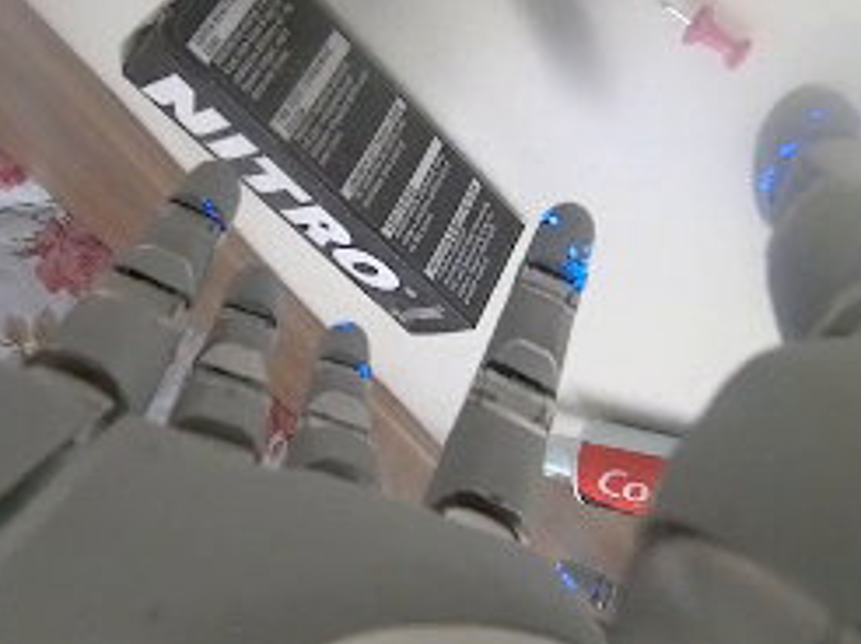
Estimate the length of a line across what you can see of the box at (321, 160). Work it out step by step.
Real span ≈ 5.1 cm
Endpoints: (273, 209), (394, 88)
Apparent span = √((394 - 273)² + (209 - 88)²) = 171 px
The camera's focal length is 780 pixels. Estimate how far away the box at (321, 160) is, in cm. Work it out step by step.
Distance from the camera = focal length × real span / apparent span = 780 × 5.1 / 171 = 23.3 cm
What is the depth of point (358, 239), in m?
0.245
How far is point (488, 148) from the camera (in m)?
0.251
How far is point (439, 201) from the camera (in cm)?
25.1
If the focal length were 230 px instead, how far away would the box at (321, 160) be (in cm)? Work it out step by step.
Distance from the camera = focal length × real span / apparent span = 230 × 5.1 / 171 = 6.9 cm
